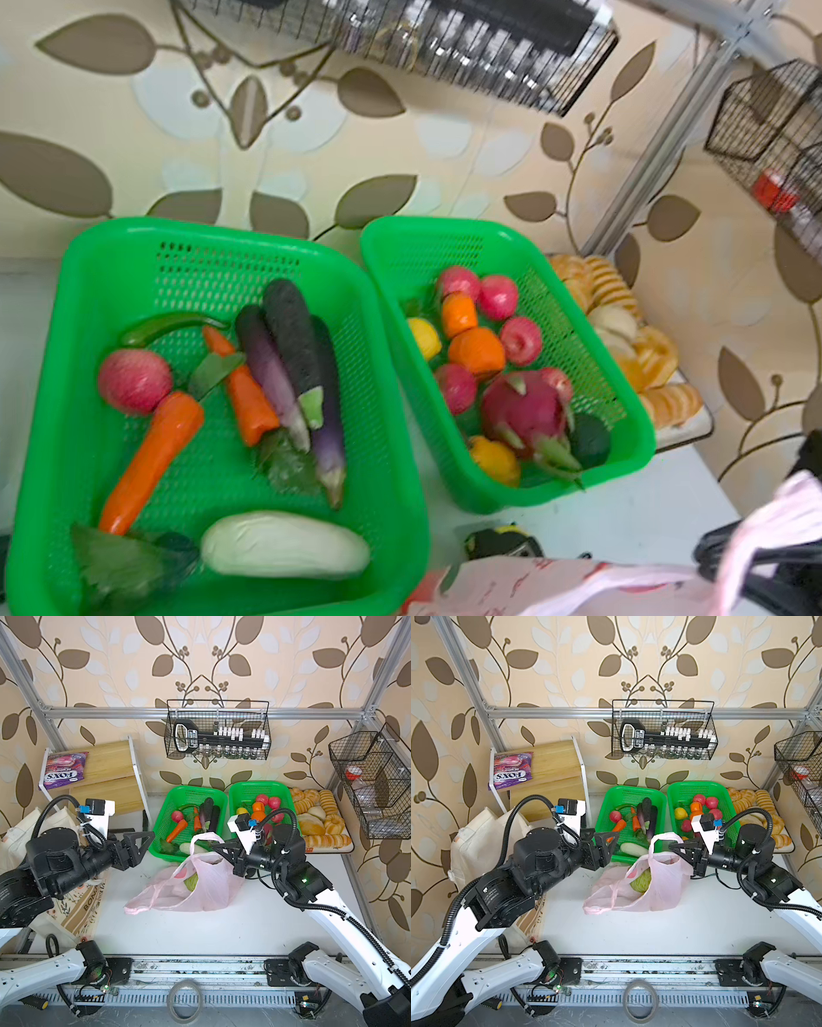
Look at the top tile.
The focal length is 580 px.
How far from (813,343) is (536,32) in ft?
1.754

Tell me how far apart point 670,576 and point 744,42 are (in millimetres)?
760

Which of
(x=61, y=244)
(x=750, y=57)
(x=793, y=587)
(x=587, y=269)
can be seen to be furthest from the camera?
(x=587, y=269)

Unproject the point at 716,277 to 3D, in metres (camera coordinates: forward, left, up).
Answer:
(0.818, -0.460, 0.042)

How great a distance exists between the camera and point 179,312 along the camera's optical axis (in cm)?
62.2

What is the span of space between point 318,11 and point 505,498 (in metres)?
0.384

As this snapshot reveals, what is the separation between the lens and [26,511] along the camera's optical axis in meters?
0.380

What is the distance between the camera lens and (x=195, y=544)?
486 millimetres

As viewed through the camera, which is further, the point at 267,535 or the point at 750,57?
the point at 750,57

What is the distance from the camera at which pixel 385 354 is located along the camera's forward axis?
564mm

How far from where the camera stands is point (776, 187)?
595 millimetres

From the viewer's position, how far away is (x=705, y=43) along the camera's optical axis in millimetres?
783

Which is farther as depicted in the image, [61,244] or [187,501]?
[61,244]

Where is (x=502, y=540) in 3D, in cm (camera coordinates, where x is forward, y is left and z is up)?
(53.9, -9.1, -21.1)

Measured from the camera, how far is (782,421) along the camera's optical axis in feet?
2.384

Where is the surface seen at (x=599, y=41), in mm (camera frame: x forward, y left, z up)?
(500, -165, 213)

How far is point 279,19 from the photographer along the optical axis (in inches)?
16.92

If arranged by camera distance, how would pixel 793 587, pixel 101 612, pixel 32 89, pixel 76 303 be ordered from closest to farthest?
pixel 793 587 < pixel 101 612 < pixel 76 303 < pixel 32 89

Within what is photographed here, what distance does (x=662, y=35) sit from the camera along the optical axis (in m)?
0.750

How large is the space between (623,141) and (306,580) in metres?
0.711

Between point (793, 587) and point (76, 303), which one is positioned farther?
point (76, 303)

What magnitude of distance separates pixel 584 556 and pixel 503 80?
451mm

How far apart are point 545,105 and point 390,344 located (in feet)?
0.904
